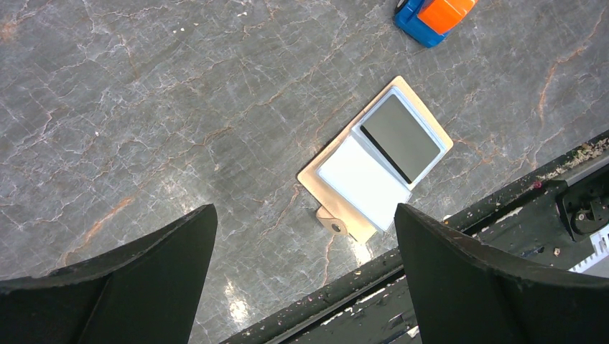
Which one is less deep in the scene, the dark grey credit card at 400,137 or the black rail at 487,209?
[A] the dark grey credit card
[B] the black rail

A

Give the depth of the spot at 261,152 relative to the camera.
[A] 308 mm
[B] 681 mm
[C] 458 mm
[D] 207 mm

A

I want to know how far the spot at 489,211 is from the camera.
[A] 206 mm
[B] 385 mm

B

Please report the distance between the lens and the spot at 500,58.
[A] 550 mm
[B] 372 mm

B

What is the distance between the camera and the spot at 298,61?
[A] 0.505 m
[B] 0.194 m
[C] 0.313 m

C

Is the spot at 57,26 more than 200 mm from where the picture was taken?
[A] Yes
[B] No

A

